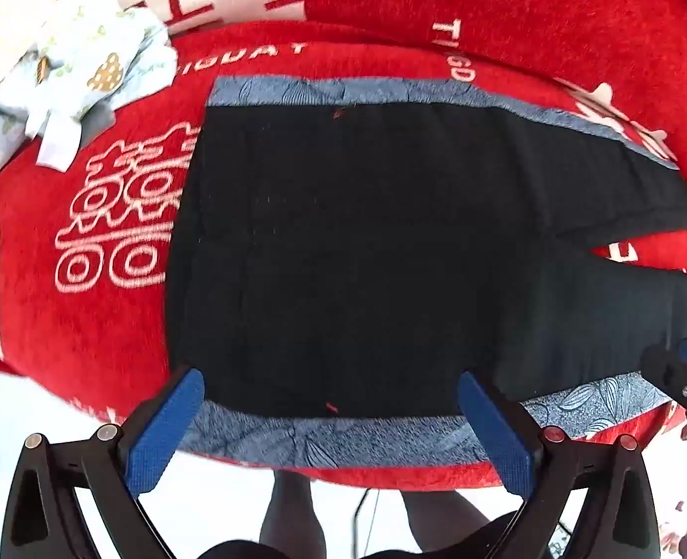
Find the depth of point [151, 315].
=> It's roughly 8.6 in from the lens.
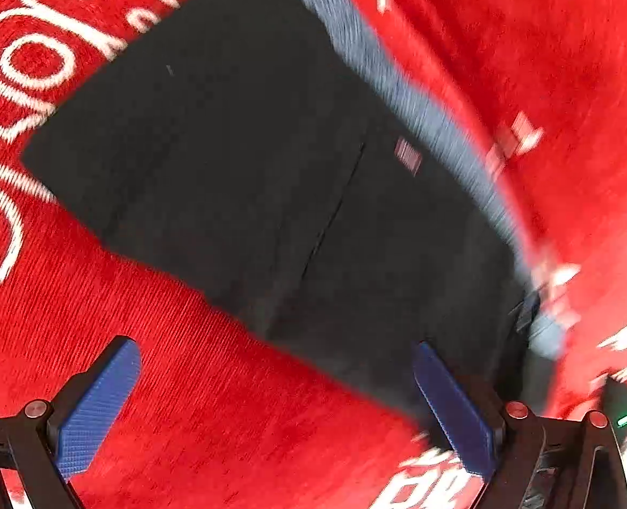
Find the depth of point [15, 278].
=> It's roughly 4.3 in from the lens.
